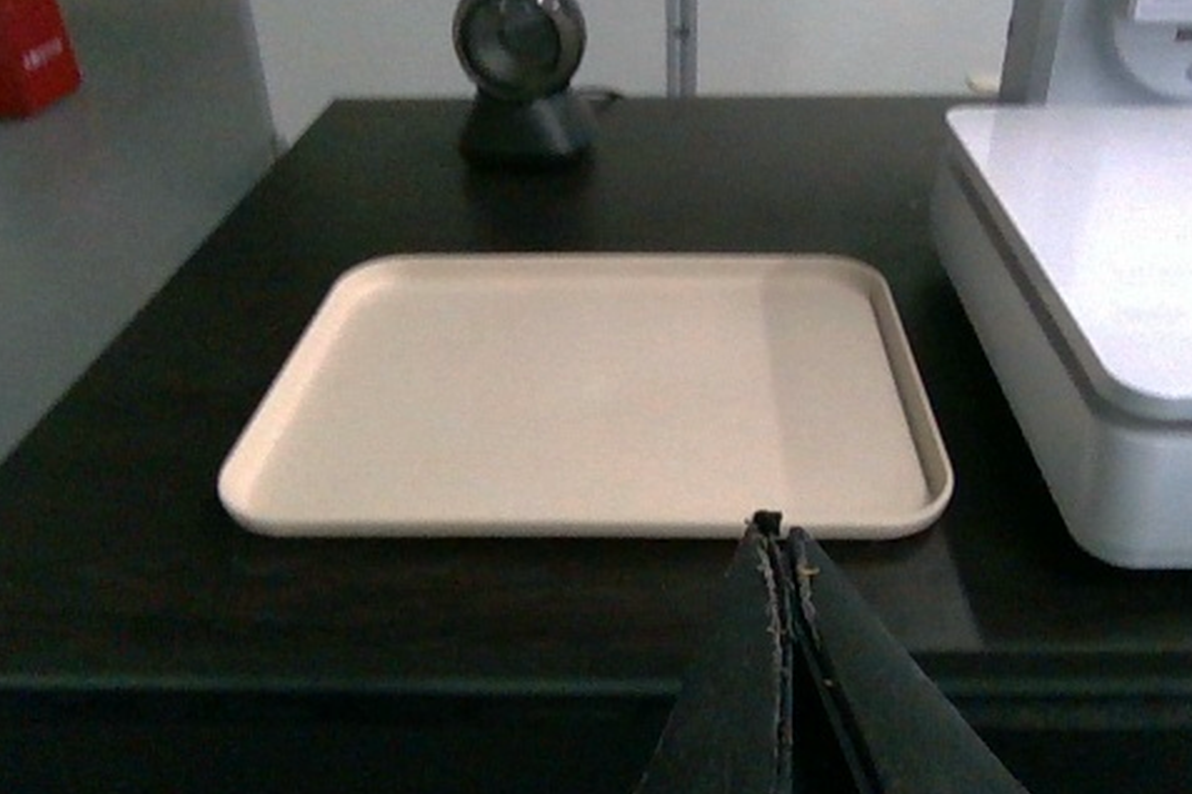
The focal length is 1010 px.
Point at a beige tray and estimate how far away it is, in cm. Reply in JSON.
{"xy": [546, 393], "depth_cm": 48.7}
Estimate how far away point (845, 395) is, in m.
0.48
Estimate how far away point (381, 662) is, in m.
0.36
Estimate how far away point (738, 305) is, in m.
0.55
